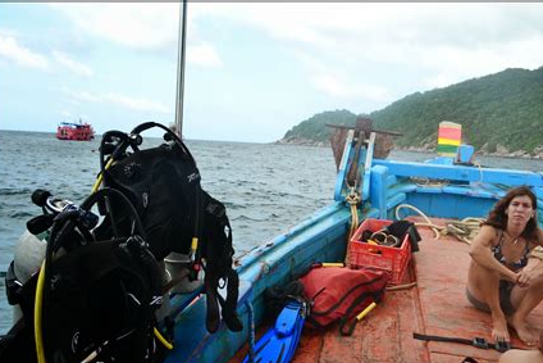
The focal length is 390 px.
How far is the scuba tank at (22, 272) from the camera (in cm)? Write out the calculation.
Edges: (35, 234), (14, 323)
Physical size ≈ 28.3 cm
Size in pixels = √((35 - 14)² + (323 - 234)²) = 91 px
Distance from the camera = focal length · physical size / size in pixels = 390 · 28.3 / 91 = 121.3 cm
